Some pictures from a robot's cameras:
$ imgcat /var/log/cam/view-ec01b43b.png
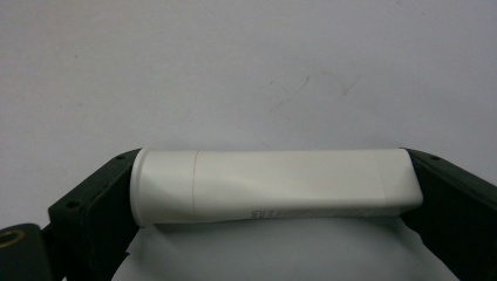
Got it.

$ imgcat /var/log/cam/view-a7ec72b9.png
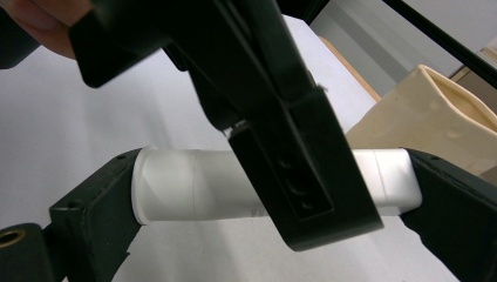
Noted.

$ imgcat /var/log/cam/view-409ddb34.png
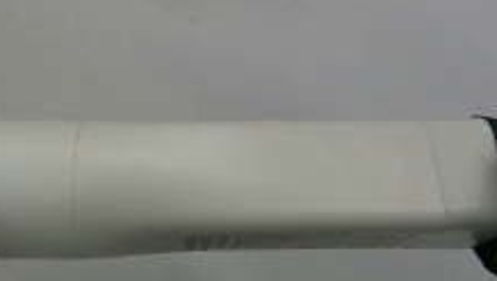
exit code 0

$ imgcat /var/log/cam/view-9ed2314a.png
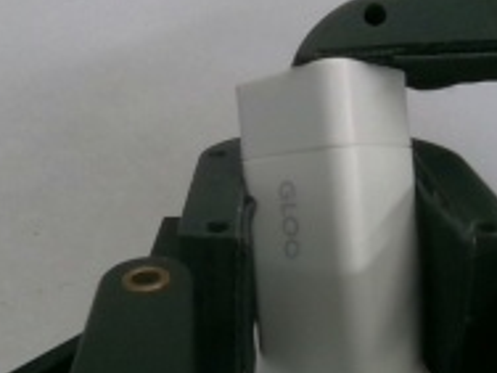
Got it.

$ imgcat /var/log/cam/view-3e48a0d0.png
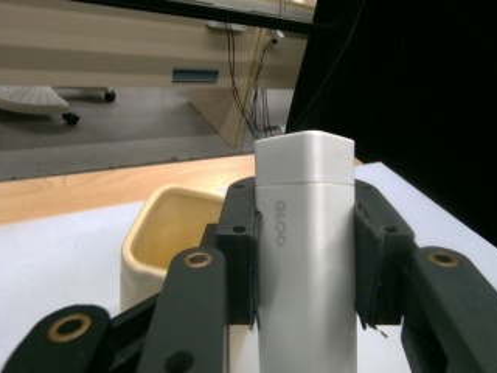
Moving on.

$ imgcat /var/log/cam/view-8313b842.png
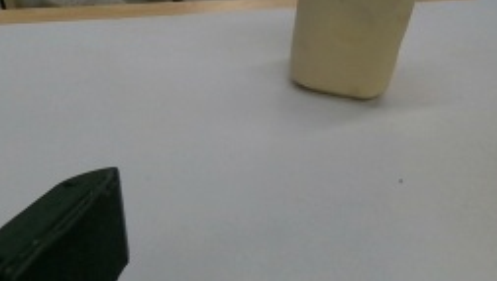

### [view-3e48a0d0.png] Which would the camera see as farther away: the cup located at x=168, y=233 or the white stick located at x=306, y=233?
The cup

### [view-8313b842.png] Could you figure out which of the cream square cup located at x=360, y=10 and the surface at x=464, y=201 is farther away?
The cream square cup located at x=360, y=10

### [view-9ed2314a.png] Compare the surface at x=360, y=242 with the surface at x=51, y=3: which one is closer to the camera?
The surface at x=360, y=242

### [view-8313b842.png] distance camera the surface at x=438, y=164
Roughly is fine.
0.29 m

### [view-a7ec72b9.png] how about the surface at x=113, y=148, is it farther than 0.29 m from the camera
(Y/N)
N

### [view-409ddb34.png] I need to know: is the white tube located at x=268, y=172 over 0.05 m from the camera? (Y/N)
Y

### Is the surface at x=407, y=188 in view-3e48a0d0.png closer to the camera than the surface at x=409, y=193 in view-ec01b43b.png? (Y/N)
N

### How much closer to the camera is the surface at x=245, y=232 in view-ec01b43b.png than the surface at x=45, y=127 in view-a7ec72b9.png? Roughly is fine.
0.06 m

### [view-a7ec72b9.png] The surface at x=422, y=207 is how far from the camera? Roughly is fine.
0.07 m

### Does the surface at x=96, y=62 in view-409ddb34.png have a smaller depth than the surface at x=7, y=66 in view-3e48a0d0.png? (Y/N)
Y

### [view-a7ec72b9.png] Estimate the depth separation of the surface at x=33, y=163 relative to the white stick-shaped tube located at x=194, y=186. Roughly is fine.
0.06 m

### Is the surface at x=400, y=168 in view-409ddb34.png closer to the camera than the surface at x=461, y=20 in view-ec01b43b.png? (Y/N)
Y

